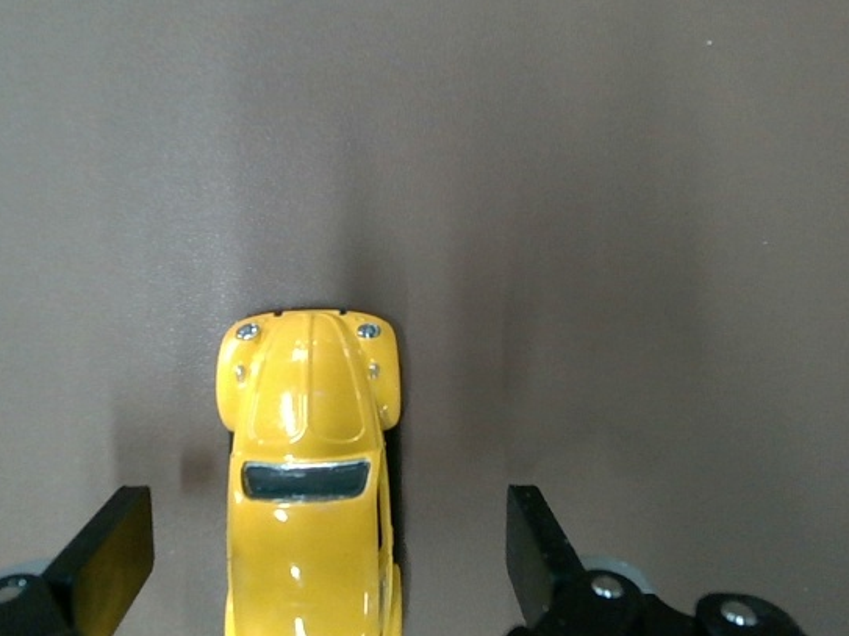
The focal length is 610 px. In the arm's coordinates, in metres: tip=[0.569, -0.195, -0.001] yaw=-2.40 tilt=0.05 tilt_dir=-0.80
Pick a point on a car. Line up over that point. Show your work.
Car: at (310, 483)
Where the gripper would land: (331, 498)
Offset right in the picture ~ -0.003 m
Offset up in the picture ~ 0.014 m
Picture right, in the arm's axes = (cos(yaw), sin(yaw)) = (cos(-2.40), sin(-2.40)) = (-0.737, -0.675)
Picture up, in the arm's axes = (-sin(yaw), cos(yaw)) = (0.675, -0.737)
Move = offset right * picture right + offset up * picture up = -0.003 * (-0.737, -0.675) + 0.014 * (0.675, -0.737) = (0.012, -0.008) m
Goal = tip + move = (0.569, -0.195) + (0.012, -0.008) = (0.581, -0.203) m
Distance to move = sqrt(0.012**2 + (-0.008)**2) = 0.014 m
Already lined up (within 0.02 m)? 0.014 < 0.02, so yes
